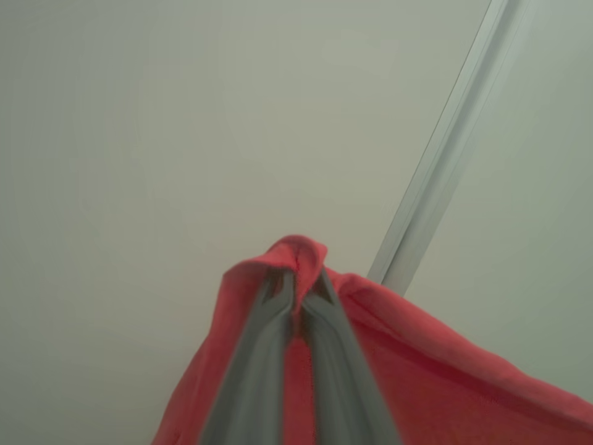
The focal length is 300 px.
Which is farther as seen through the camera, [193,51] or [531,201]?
[531,201]

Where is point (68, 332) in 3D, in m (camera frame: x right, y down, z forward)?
(-0.239, 0.115, 0.308)

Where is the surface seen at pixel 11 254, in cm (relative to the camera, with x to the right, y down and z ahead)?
(-27.5, 3.1, 28.4)

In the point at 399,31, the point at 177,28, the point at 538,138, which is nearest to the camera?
the point at 177,28

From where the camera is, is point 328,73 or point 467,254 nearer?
point 328,73

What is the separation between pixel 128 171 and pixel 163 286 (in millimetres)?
120

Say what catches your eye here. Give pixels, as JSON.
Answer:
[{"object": "red-and-white soft shirt", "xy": [437, 376]}]

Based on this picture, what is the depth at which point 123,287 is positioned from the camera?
1.008ft

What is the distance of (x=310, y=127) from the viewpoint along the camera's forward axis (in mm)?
318

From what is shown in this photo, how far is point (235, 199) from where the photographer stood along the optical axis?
315mm

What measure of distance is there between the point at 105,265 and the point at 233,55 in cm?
24.0

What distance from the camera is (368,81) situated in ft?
1.064

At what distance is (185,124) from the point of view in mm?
290

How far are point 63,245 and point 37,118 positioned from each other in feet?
0.381

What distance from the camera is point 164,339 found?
13.13 inches

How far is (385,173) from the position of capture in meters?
0.359

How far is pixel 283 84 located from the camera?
0.305 metres

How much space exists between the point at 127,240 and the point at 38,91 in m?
0.149
